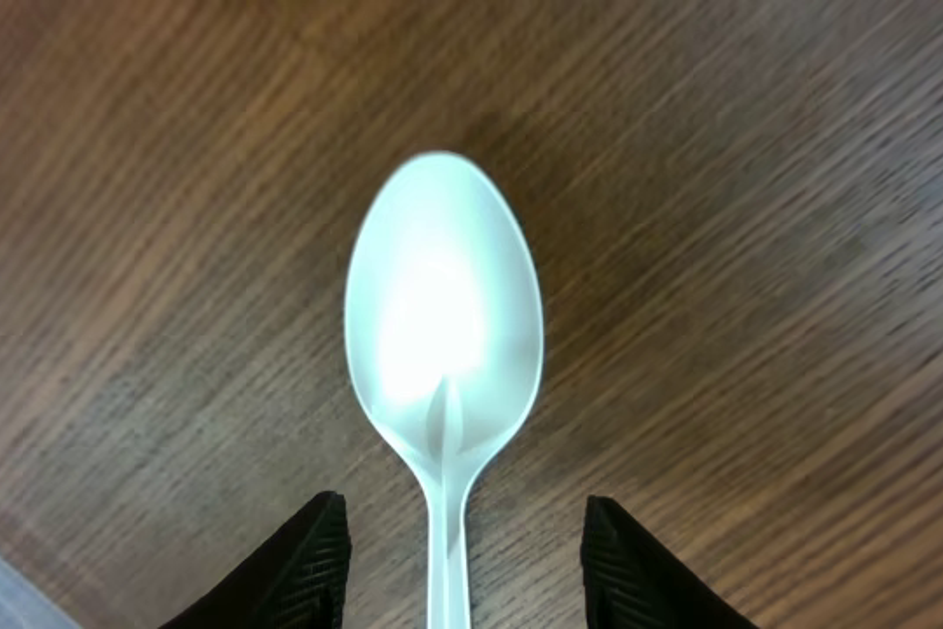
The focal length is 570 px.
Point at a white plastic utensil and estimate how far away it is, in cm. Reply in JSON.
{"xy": [444, 311], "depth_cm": 11.0}
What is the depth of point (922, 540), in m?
0.121
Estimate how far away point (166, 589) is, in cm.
13.7
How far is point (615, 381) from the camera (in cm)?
11.8
